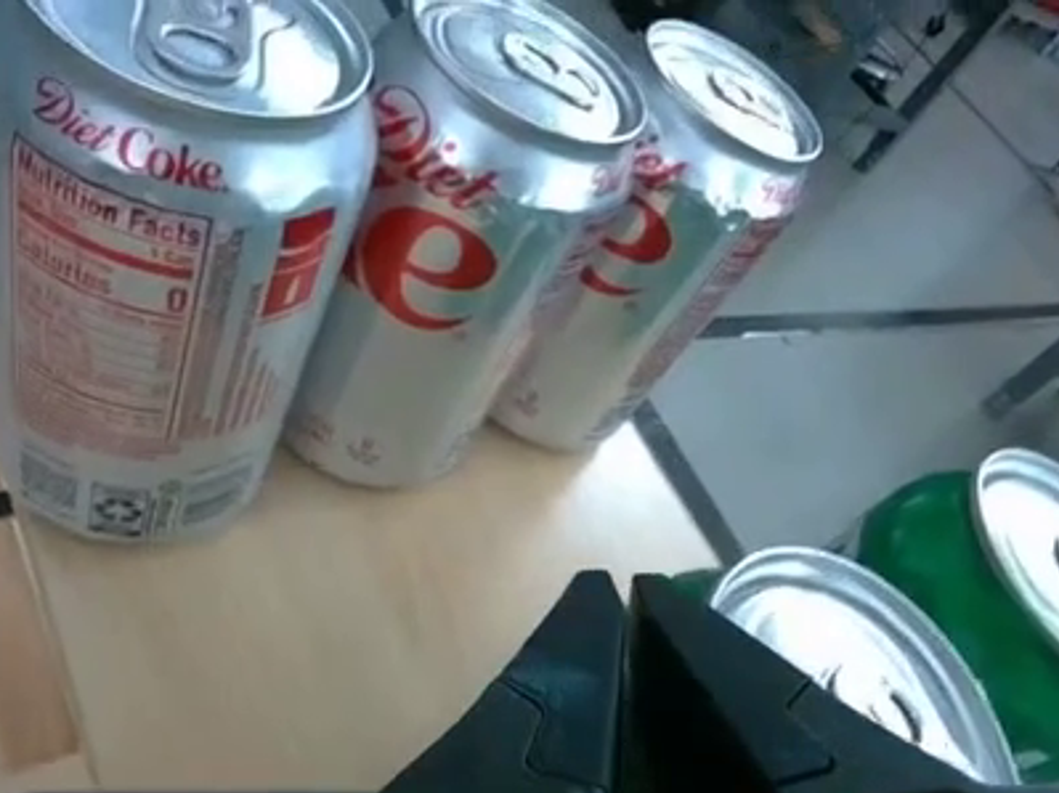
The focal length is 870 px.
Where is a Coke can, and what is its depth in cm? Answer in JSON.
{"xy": [728, 147], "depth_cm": 20.7}
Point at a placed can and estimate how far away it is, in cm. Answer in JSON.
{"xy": [999, 542], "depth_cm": 15.2}
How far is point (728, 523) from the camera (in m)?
1.804
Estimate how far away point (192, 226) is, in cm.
13.2
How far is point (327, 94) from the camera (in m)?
0.142
